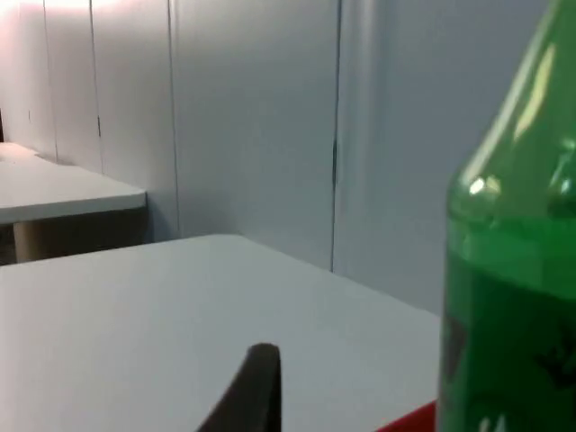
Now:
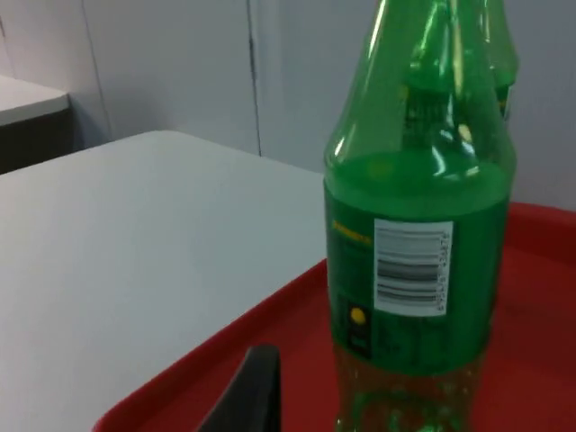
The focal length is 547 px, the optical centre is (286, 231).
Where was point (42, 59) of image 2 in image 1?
[129, 158]
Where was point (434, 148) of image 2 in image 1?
out of view
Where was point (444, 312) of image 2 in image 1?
out of view
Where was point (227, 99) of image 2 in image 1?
[302, 206]
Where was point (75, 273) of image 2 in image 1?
[74, 388]
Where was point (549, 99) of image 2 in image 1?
out of view
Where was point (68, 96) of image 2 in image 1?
[146, 195]
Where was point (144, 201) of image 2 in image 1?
[187, 308]
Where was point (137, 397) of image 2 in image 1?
out of view
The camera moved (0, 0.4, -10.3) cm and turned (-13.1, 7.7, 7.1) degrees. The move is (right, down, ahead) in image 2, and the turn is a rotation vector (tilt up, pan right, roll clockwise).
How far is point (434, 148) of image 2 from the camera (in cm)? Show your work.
In image 1: out of view, so can't triangulate
Estimated depth ~ 16.2 cm
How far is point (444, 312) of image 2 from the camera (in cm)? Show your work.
In image 1: out of view, so can't triangulate
Estimated depth ~ 17.7 cm
